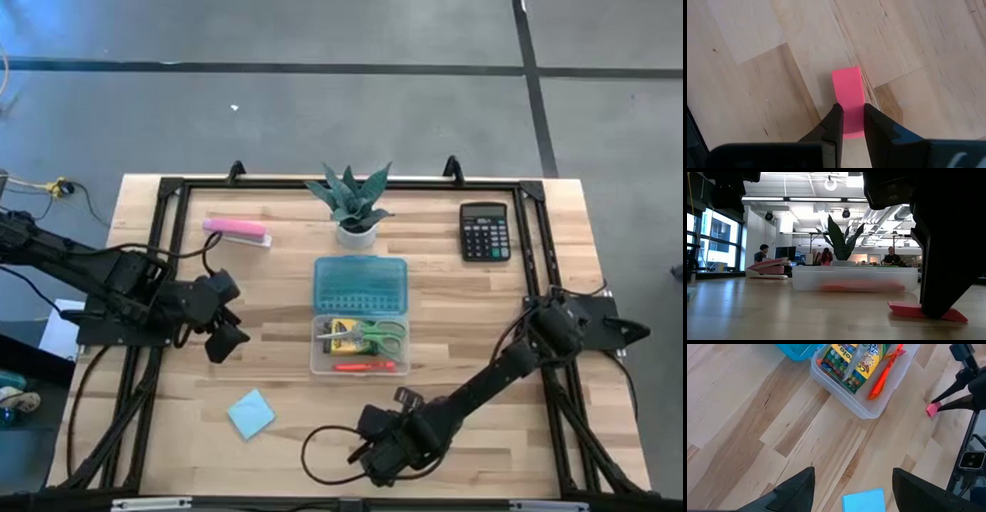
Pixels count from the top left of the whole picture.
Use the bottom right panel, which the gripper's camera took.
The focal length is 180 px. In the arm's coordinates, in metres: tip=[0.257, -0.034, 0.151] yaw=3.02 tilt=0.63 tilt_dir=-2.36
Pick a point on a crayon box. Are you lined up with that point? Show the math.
Crayon box: pixel (870, 364)
Going straight down, the gripper lands at: (800, 473)
Error right in the picture ≈ 0.093 m
Error up in the picture ≈ 0.167 m
Picture right, in the arm's axes = (cos(yaw), sin(yaw)) = (cos(3.02), sin(3.02)) = (-0.993, 0.121)
Picture up, in the arm's axes = (-sin(yaw), cos(yaw)) = (-0.121, -0.993)
Move = error right × picture right + error up × picture up = 0.093 × (-0.993, 0.121) + 0.167 × (-0.121, -0.993) = (-0.113, -0.155) m
New position = tip + move = (0.257, -0.034) + (-0.113, -0.155) = (0.144, -0.189) m
Length of the move = √((-0.113)² + (-0.155)²) = 0.192 m
Lined up (within 0.02 m)? 0.192 ≥ 0.02, so no
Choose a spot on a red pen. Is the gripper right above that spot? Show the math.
Red pen: pixel (884, 374)
Going straight down, the gripper lands at: (800, 473)
Error right in the picture ≈ 0.140 m
Error up in the picture ≈ 0.172 m
Picture right, in the arm's axes = (cos(yaw), sin(yaw)) = (cos(3.02), sin(3.02)) = (-0.993, 0.121)
Picture up, in the arm's axes = (-sin(yaw), cos(yaw)) = (-0.121, -0.993)
Move = error right × picture right + error up × picture up = 0.140 × (-0.993, 0.121) + 0.172 × (-0.121, -0.993) = (-0.160, -0.154) m
New position = tip + move = (0.257, -0.034) + (-0.160, -0.154) = (0.097, -0.188) m
Length of the move = √((-0.160)² + (-0.154)²) = 0.222 m
Lined up (within 0.02 m)? 0.222 ≥ 0.02, so no
